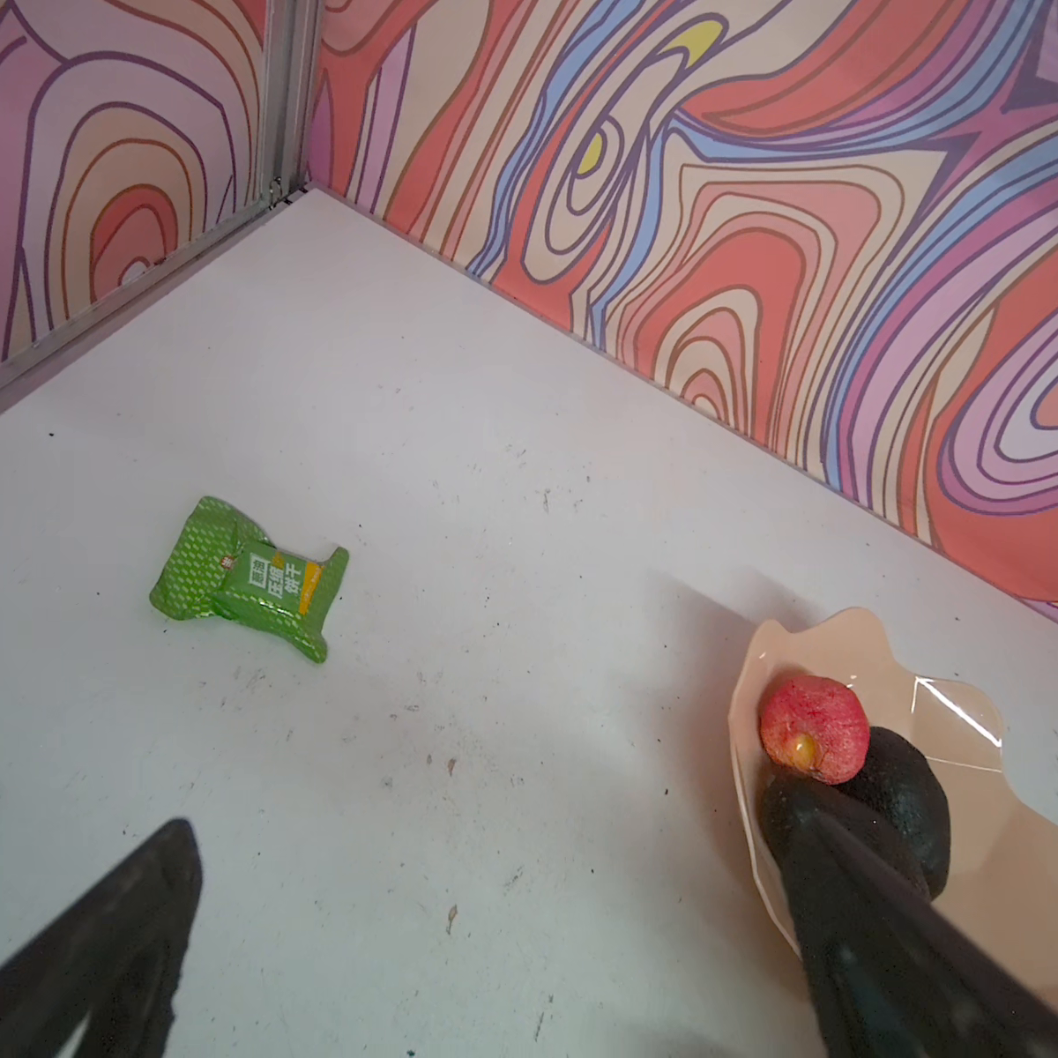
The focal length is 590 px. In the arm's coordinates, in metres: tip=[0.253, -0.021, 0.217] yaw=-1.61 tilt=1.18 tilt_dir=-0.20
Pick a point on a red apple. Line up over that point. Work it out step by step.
Red apple: pixel (815, 729)
Going straight down, the gripper lands at: (289, 971)
Error right in the image: about 0.273 m
Error up in the image: about 0.111 m
Image right, in the arm's axes = (cos(yaw), sin(yaw)) = (cos(-1.61), sin(-1.61)) = (-0.039, -0.999)
Image up, in the arm's axes = (-sin(yaw), cos(yaw)) = (0.999, -0.039)
Move = error right * image right + error up * image up = 0.273 * (-0.039, -0.999) + 0.111 * (0.999, -0.039) = (0.100, -0.277) m
Target = tip + move = (0.253, -0.021) + (0.100, -0.277) = (0.353, -0.298) m
Length of the move = sqrt(0.100^2 + (-0.277)^2) = 0.294 m
Lined up before the move (within 0.02 m)? 0.294 >= 0.02, so no
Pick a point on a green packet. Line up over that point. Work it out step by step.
Green packet: pixel (227, 575)
Going straight down, the gripper lands at: (289, 971)
Error right in the image: about -0.064 m
Error up in the image: about 0.156 m
Image right, in the arm's axes = (cos(yaw), sin(yaw)) = (cos(-1.61), sin(-1.61)) = (-0.039, -0.999)
Image up, in the arm's axes = (-sin(yaw), cos(yaw)) = (0.999, -0.039)
Move = error right * image right + error up * image up = -0.064 * (-0.039, -0.999) + 0.156 * (0.999, -0.039) = (0.158, 0.058) m
Target = tip + move = (0.253, -0.021) + (0.158, 0.058) = (0.411, 0.037) m
Length of the move = sqrt(0.158^2 + 0.058^2) = 0.168 m
Lined up before the move (within 0.02 m)? 0.168 >= 0.02, so no
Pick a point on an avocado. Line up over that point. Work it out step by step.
Avocado: pixel (897, 784)
Going straight down, the gripper lands at: (289, 971)
Error right in the image: about 0.322 m
Error up in the image: about 0.086 m
Image right, in the arm's axes = (cos(yaw), sin(yaw)) = (cos(-1.61), sin(-1.61)) = (-0.039, -0.999)
Image up, in the arm's axes = (-sin(yaw), cos(yaw)) = (0.999, -0.039)
Move = error right * image right + error up * image up = 0.322 * (-0.039, -0.999) + 0.086 * (0.999, -0.039) = (0.073, -0.325) m
Target = tip + move = (0.253, -0.021) + (0.073, -0.325) = (0.326, -0.346) m
Length of the move = sqrt(0.073^2 + (-0.325)^2) = 0.333 m
Lined up before the move (within 0.02 m)? 0.333 >= 0.02, so no
